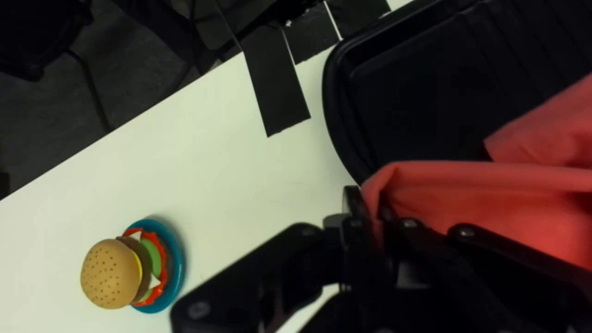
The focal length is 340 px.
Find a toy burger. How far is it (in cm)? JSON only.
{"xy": [132, 266], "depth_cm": 31.7}
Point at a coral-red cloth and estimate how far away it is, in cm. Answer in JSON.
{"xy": [521, 195], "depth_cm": 18.5}
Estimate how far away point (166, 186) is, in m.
0.386
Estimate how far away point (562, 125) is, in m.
0.206
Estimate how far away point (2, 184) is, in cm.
167.6
